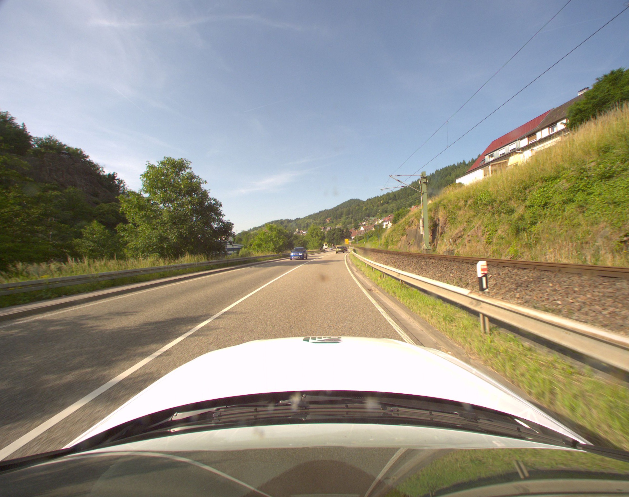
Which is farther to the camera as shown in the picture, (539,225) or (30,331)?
(539,225)

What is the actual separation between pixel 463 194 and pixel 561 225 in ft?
32.9

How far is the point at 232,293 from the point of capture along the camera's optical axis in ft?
24.9

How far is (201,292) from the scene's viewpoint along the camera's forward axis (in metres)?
7.67

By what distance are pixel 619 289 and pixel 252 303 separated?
6979 mm

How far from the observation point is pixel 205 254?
768 inches

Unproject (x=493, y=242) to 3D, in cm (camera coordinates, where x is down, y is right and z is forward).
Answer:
(-27, 1007, 1354)

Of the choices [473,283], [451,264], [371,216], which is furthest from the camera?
[371,216]

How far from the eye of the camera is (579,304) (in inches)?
153

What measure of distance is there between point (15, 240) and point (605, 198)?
34341mm

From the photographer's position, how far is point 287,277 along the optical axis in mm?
11147

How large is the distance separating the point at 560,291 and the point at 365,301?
151 inches

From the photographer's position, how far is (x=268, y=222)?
3742 cm

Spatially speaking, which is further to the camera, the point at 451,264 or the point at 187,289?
the point at 451,264

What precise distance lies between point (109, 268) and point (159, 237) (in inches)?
293

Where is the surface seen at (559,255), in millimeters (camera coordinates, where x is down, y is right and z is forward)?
(329, 9761, 9556)

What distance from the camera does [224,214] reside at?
21.4 m

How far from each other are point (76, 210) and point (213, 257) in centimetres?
9236

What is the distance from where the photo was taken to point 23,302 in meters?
6.27

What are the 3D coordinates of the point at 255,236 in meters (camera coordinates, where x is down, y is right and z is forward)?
(-1.63, -9.71, 36.21)

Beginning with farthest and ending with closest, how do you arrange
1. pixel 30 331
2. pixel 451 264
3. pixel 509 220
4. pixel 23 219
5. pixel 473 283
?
1. pixel 23 219
2. pixel 509 220
3. pixel 451 264
4. pixel 473 283
5. pixel 30 331

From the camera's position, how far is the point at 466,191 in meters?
18.8

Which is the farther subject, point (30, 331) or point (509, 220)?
point (509, 220)
